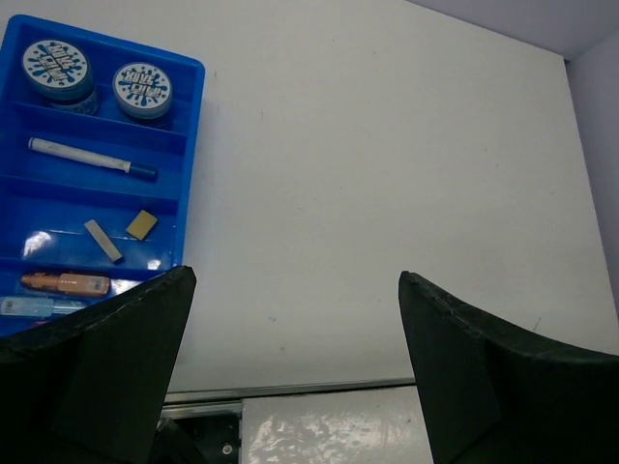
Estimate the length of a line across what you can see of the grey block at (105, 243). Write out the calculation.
Actual size: about 5.4 cm
Edge pixels: (88, 222), (118, 260)
Size in the image = sqrt((118 - 88)^2 + (260 - 222)^2) = 48 px
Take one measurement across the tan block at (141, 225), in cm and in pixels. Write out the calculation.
Actual size: about 3.3 cm
Edge pixels: (133, 236), (150, 213)
Size in the image = sqrt((150 - 133)^2 + (236 - 213)^2) = 29 px
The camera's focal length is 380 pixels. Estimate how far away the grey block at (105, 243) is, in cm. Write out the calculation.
Depth = focal length * actual size / size in the image = 380 * 5.4 / 48 = 42.8 cm
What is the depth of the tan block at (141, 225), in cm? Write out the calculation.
Depth = focal length * actual size / size in the image = 380 * 3.3 / 29 = 43.2 cm
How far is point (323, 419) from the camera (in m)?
0.488
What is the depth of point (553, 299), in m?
0.691
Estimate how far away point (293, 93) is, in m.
0.590
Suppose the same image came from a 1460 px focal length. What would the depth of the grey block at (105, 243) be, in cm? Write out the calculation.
Depth = focal length * actual size / size in the image = 1460 * 5.4 / 48 = 164.3 cm
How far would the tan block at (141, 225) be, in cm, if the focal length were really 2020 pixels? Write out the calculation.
Depth = focal length * actual size / size in the image = 2020 * 3.3 / 29 = 229.9 cm
